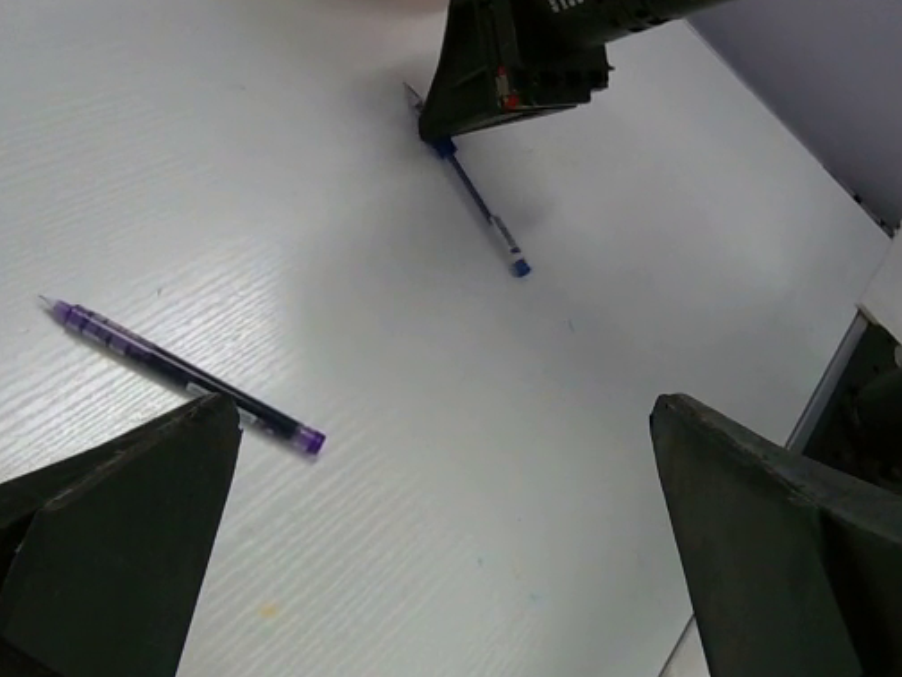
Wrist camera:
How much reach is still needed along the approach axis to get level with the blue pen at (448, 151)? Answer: 25.1 cm
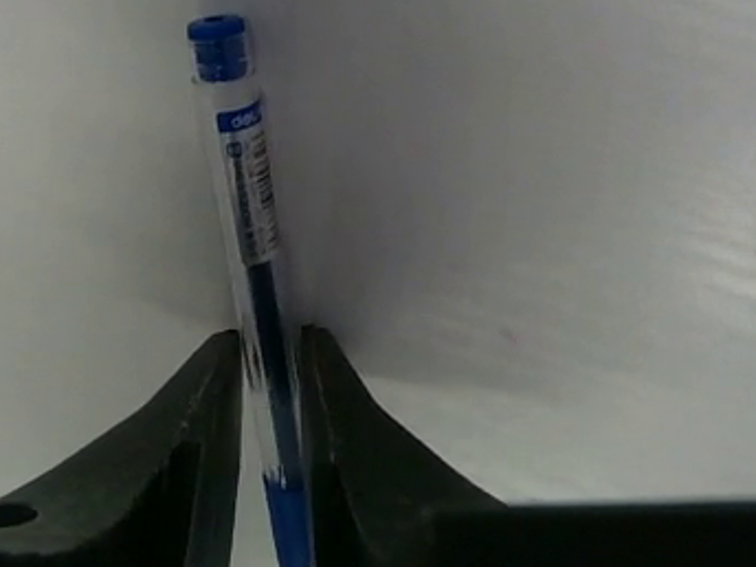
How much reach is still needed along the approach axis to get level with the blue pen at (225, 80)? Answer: 1.9 cm
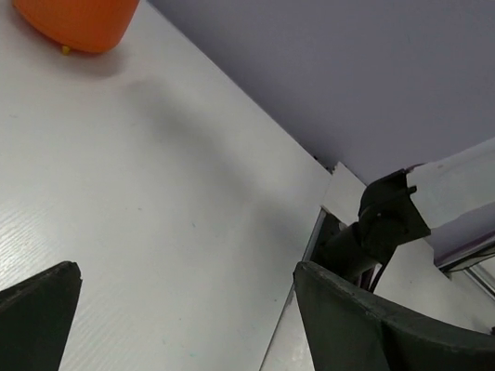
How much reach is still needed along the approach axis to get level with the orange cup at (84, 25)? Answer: 37.4 cm
